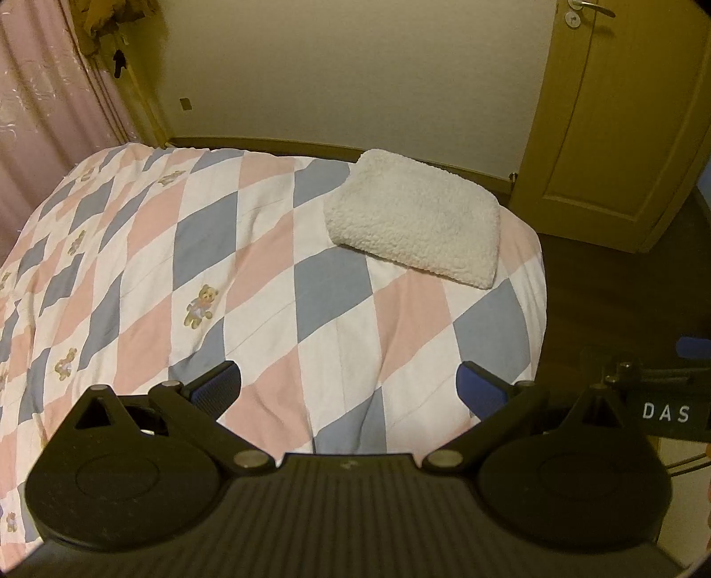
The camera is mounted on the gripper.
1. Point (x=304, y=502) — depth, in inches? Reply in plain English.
Measured from the camera, point (x=304, y=502) is 2 inches away.
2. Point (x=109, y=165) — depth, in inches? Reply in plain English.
Measured from the camera, point (x=109, y=165) is 33 inches away.
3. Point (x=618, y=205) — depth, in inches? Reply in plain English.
Measured from the camera, point (x=618, y=205) is 40 inches away.
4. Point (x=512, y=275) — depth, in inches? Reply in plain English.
Measured from the camera, point (x=512, y=275) is 19 inches away.
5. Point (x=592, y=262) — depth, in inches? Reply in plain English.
Measured from the camera, point (x=592, y=262) is 46 inches away.
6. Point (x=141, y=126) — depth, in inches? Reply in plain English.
Measured from the camera, point (x=141, y=126) is 63 inches away.
